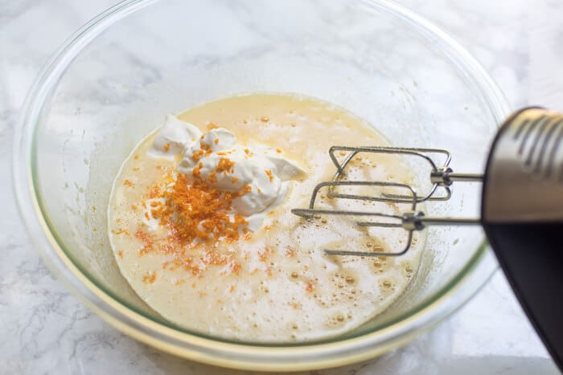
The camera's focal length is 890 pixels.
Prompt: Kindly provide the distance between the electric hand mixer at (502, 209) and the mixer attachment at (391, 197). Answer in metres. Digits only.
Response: 0.173

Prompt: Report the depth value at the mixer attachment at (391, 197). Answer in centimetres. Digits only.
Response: 63.6

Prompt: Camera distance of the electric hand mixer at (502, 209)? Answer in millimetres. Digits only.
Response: 468

